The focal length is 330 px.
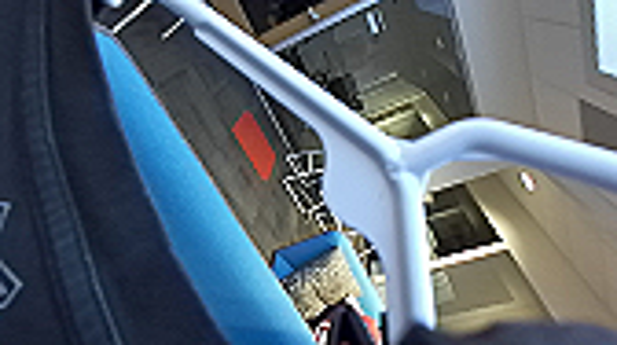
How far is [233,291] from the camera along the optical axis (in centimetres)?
76.9

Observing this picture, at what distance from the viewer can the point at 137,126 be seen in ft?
2.163

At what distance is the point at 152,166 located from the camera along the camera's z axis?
0.673 meters

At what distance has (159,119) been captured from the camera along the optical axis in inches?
27.45

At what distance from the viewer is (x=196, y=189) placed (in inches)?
29.40

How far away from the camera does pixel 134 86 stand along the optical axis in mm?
674

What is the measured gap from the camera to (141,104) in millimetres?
678

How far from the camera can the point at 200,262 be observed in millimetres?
736
